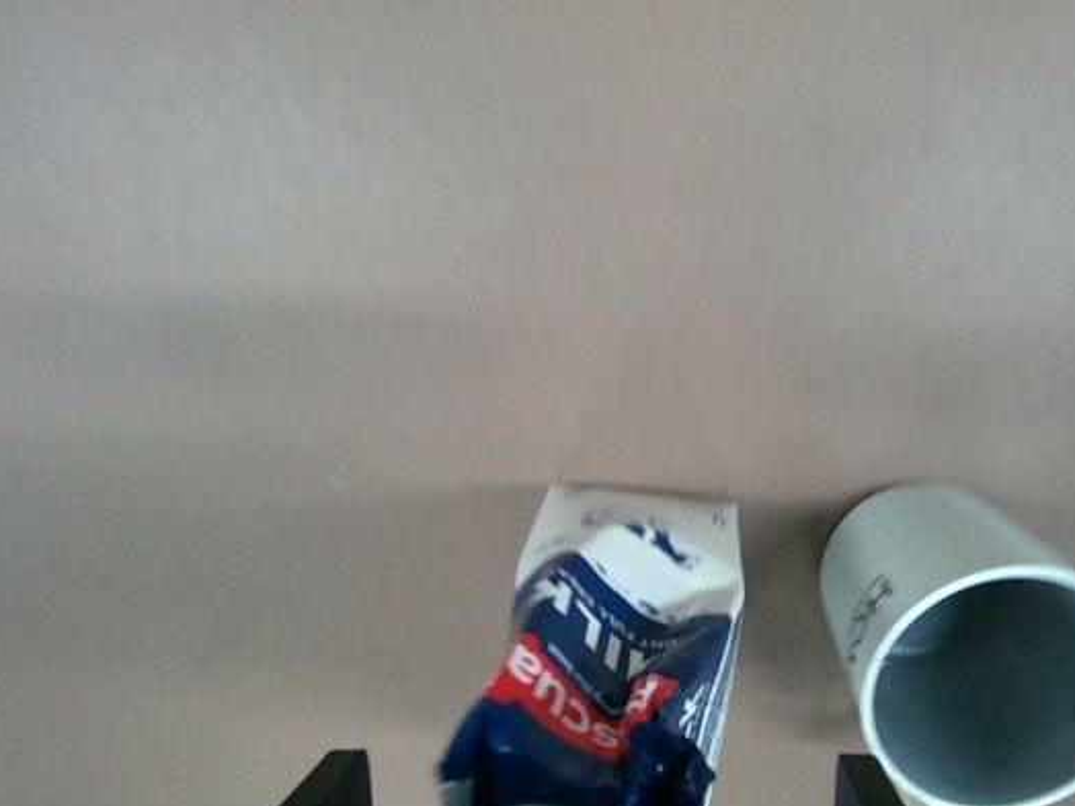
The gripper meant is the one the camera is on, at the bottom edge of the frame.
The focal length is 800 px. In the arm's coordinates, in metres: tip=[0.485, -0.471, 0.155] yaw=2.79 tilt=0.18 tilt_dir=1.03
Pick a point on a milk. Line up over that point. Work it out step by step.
Milk: pixel (595, 741)
Where the gripper would land: (602, 801)
Error right in the picture ≈ -0.002 m
Error up in the picture ≈ 0.009 m
Picture right, in the arm's axes = (cos(yaw), sin(yaw)) = (cos(2.79), sin(2.79)) = (-0.939, 0.344)
Picture up, in the arm's axes = (-sin(yaw), cos(yaw)) = (-0.344, -0.939)
Move = error right × picture right + error up × picture up = -0.002 × (-0.939, 0.344) + 0.009 × (-0.344, -0.939) = (-0.001, -0.009) m
Goal = tip + move = (0.485, -0.471) + (-0.001, -0.009) = (0.484, -0.480) m
Length of the move = √((-0.001)² + (-0.009)²) = 0.009 m
Lined up to begin with (within 0.02 m)? 0.009 < 0.02, so yes
